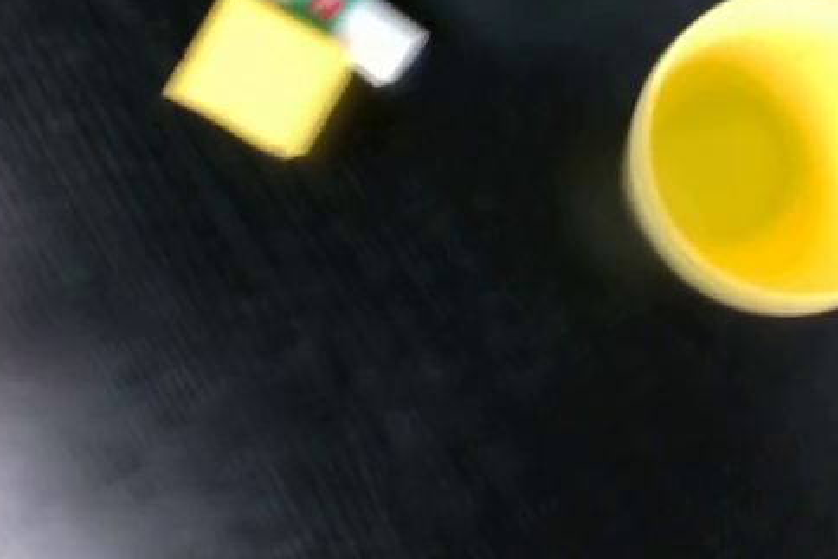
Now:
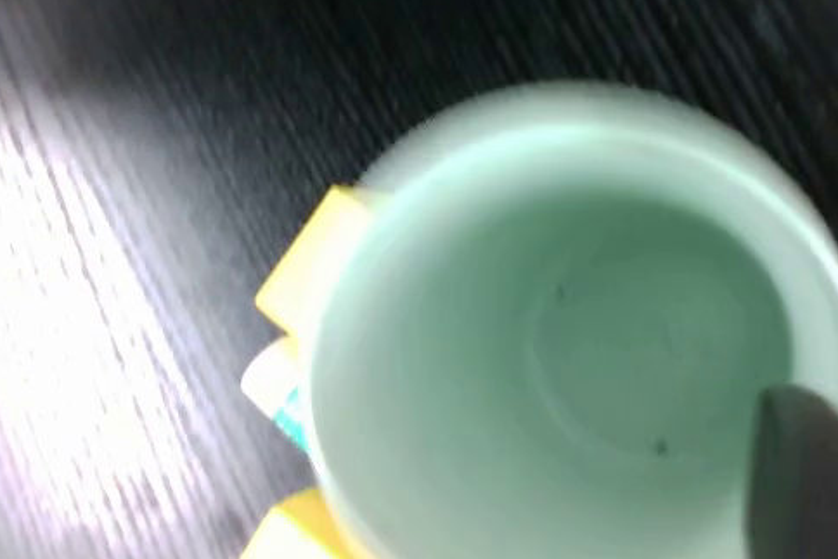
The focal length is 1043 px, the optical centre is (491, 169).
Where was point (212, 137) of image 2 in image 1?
out of view
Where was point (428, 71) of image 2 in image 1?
out of view
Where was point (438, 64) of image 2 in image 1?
out of view
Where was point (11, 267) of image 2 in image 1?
out of view
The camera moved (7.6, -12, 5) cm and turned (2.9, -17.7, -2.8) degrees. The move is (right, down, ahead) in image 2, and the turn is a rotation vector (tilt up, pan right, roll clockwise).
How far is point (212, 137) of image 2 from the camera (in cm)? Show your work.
Same point in image 1: out of view, so can't triangulate
Depth by eye ≈ 32.8 cm
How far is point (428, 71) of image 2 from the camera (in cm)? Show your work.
Same point in image 1: out of view, so can't triangulate
Depth by eye ≈ 31.1 cm
